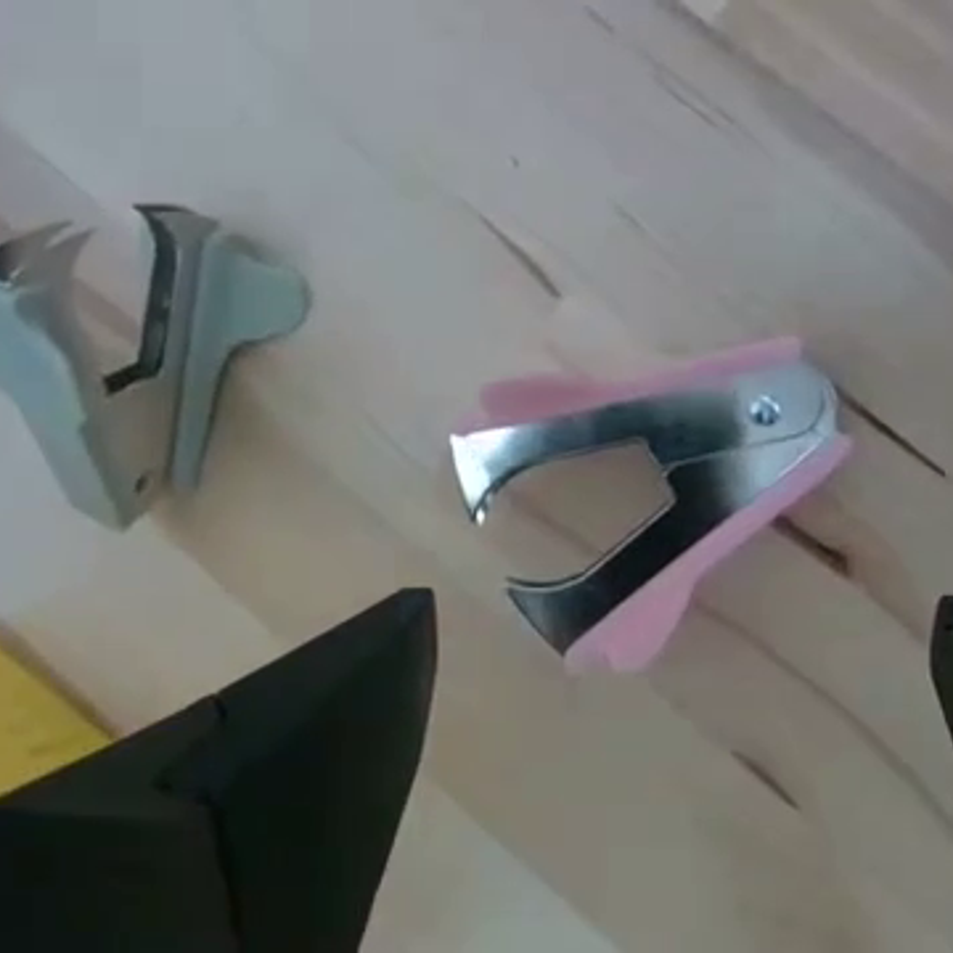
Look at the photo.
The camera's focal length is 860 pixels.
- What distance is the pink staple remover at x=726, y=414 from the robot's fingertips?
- Approximately 3.1 cm.
